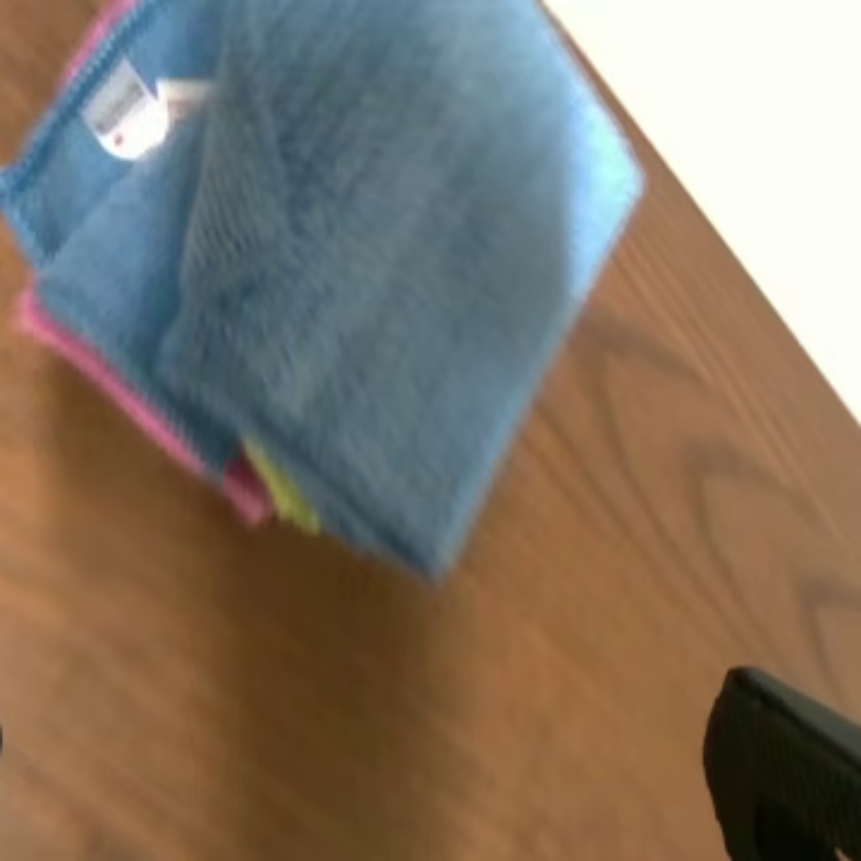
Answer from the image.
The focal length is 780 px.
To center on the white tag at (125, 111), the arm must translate left.
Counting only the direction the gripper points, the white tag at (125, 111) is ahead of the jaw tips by 4.3 inches.
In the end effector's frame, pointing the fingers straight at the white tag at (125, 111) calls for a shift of 1.8 inches to the left and 2.4 inches up.
